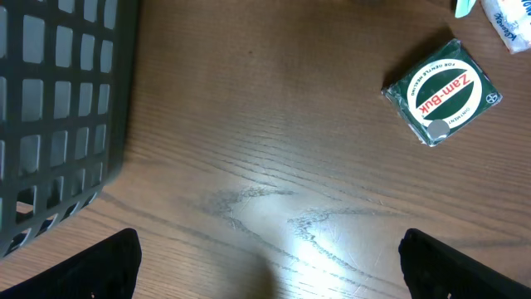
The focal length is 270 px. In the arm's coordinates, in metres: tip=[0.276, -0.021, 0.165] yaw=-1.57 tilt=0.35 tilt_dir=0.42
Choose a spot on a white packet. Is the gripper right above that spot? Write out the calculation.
White packet: pixel (511, 25)
Spot straight below the gripper: (292, 159)
Gap right in the image ≈ 0.162 m
Gap up in the image ≈ 0.114 m
Image right, in the arm's axes = (cos(yaw), sin(yaw)) = (cos(-1.57), sin(-1.57)) = (0.001, -1.000)
Image up, in the arm's axes = (-sin(yaw), cos(yaw)) = (1.000, 0.001)
Move = gap right × image right + gap up × image up = 0.162 × (0.001, -1.000) + 0.114 × (1.000, 0.001) = (0.114, -0.162) m
Target = tip + move = (0.276, -0.021) + (0.114, -0.162) = (0.390, -0.183) m
Distance to move = √(0.114² + (-0.162)²) = 0.198 m
Lined up (within 0.02 m)? 0.198 ≥ 0.02, so no
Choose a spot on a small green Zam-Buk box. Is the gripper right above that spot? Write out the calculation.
Small green Zam-Buk box: pixel (445, 92)
Spot straight below the gripper: (292, 159)
Gap right in the image ≈ 0.122 m
Gap up in the image ≈ 0.065 m
Image right, in the arm's axes = (cos(yaw), sin(yaw)) = (cos(-1.57), sin(-1.57)) = (0.001, -1.000)
Image up, in the arm's axes = (-sin(yaw), cos(yaw)) = (1.000, 0.001)
Move = gap right × image right + gap up × image up = 0.122 × (0.001, -1.000) + 0.065 × (1.000, 0.001) = (0.065, -0.122) m
Target = tip + move = (0.276, -0.021) + (0.065, -0.122) = (0.341, -0.143) m
Distance to move = √(0.065² + (-0.122)²) = 0.138 m
Lined up (within 0.02 m)? 0.138 ≥ 0.02, so no
